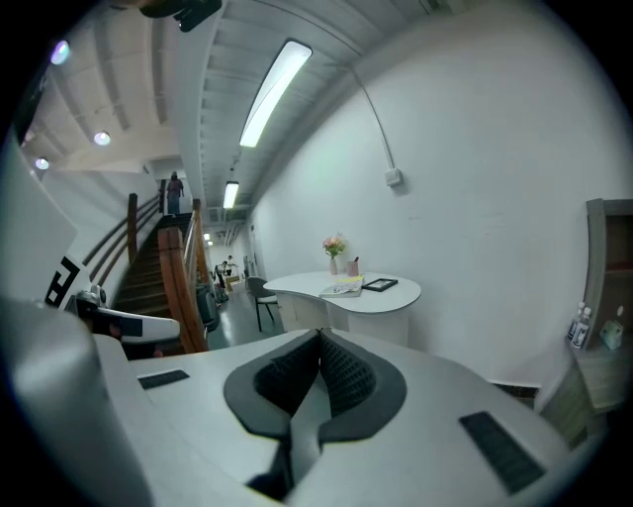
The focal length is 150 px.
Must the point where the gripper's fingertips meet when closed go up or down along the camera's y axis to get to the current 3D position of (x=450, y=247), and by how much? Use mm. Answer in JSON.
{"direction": "up", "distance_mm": 105}

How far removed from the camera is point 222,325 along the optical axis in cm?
218.9

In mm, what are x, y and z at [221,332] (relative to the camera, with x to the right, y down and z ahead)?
(-1547, 1171, 1950)

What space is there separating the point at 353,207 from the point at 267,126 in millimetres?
1650

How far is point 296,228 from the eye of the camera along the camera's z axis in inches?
72.92

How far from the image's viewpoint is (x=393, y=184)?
0.817 m

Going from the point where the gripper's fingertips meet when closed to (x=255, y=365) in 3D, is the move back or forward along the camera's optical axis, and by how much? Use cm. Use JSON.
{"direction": "back", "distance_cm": 5.3}

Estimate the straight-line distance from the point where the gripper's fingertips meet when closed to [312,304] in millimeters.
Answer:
1061

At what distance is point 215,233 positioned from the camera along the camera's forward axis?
3.905m

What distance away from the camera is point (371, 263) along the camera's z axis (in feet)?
3.465

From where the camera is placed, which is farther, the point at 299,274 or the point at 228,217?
the point at 228,217

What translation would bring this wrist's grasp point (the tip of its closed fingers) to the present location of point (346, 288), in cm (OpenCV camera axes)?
(13.6, 10.1, 61.3)

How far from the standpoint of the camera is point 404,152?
730 millimetres

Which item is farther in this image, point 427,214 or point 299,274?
point 299,274

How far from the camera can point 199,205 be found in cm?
251.7

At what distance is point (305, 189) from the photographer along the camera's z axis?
159.1cm

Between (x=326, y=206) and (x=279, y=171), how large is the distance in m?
1.275

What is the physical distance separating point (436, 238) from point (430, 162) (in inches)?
16.37

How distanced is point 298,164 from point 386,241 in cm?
140.9

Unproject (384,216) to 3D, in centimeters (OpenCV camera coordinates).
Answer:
(41.9, -26.7, 92.3)

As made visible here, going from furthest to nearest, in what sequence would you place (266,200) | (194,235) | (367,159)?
(266,200) > (194,235) > (367,159)

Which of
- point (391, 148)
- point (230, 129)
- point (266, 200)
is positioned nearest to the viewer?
point (391, 148)

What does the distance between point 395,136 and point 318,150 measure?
0.808 metres

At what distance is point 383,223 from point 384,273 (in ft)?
1.120

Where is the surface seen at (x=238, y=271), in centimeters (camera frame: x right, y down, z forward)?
(-254.7, 46.2, 435.4)

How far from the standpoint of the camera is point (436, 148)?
57.9cm

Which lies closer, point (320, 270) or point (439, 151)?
point (439, 151)
